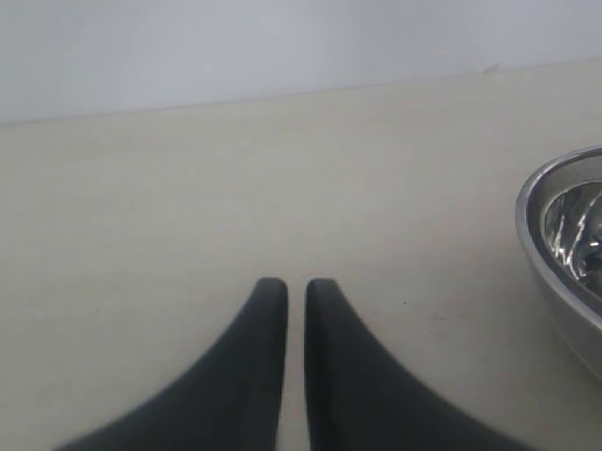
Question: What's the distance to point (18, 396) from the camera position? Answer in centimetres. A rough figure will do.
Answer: 36 centimetres

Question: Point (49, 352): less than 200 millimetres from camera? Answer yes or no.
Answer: no

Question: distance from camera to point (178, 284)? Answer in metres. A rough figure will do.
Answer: 0.43 metres

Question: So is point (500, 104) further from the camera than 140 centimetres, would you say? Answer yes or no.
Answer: no

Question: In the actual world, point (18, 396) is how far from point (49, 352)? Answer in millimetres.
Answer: 35 millimetres

